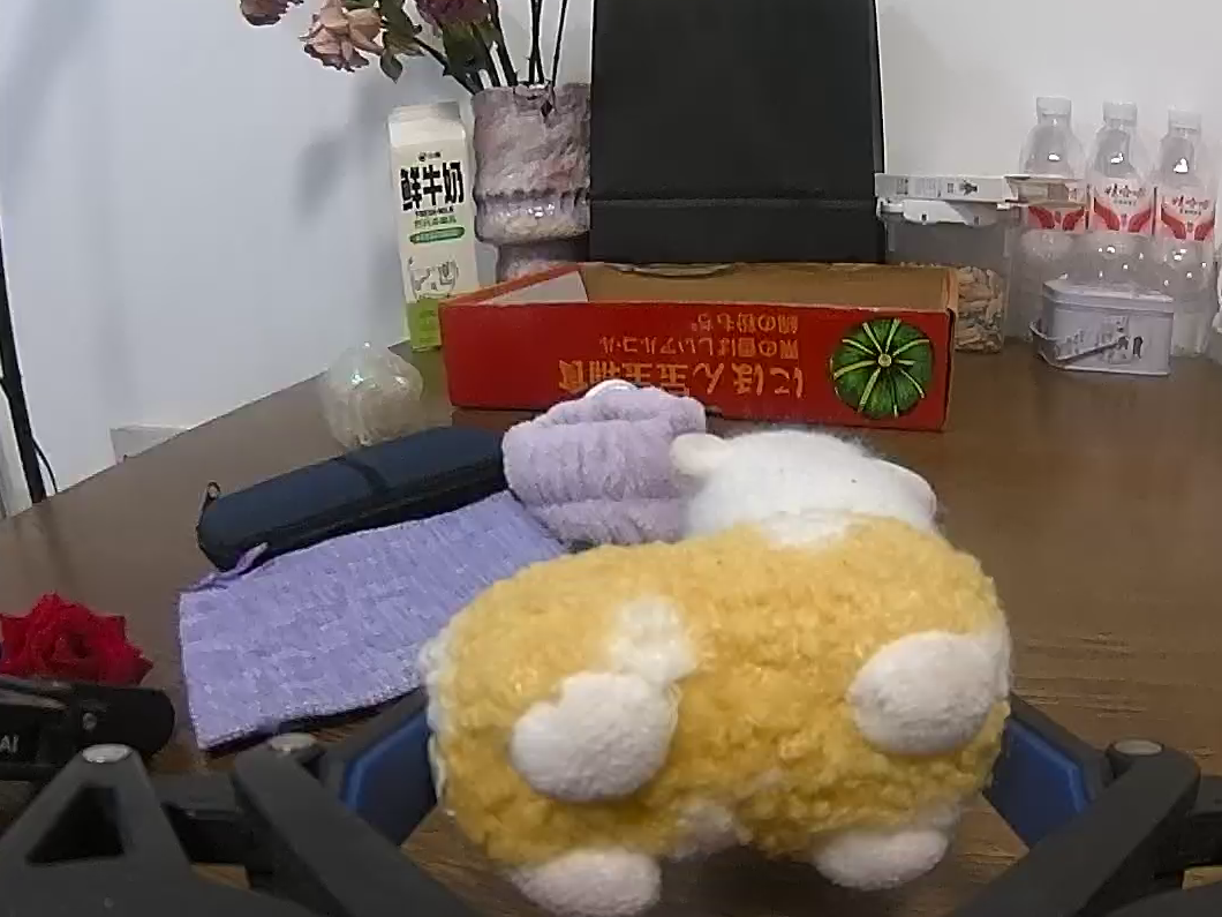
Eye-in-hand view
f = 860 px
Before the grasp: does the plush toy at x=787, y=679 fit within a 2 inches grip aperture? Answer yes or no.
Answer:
No.
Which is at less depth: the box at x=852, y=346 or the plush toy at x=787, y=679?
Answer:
The plush toy.
